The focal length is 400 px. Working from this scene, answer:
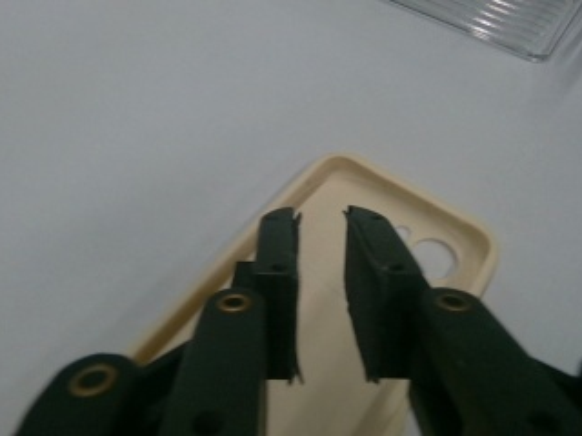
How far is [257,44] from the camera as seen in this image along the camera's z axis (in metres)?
0.236

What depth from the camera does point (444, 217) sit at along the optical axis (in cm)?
16.9

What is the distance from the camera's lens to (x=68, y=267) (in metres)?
0.149

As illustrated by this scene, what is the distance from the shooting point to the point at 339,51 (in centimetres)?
23.3

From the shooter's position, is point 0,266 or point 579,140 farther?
point 579,140

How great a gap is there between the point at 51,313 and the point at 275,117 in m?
0.131

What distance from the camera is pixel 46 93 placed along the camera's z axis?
0.206 m

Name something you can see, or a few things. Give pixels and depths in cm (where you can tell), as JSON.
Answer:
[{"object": "phone case", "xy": [322, 186], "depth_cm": 17.7}, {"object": "clear tray", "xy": [511, 22]}]

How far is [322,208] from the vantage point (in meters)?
0.170

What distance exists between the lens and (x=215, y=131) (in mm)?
193

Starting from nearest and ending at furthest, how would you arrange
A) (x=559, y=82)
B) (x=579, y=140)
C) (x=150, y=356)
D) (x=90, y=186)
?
(x=150, y=356) < (x=90, y=186) < (x=579, y=140) < (x=559, y=82)

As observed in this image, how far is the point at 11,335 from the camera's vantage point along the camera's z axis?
134 mm

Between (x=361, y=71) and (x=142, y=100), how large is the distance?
12.1 cm

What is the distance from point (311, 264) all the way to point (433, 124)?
0.102 metres

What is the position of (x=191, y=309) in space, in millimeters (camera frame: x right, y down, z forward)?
(-36, 33, 142)

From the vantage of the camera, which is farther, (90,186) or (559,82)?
(559,82)

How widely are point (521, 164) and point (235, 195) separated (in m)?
0.134

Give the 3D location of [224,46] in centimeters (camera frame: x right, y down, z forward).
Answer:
(-4.0, -10.3, 23.4)
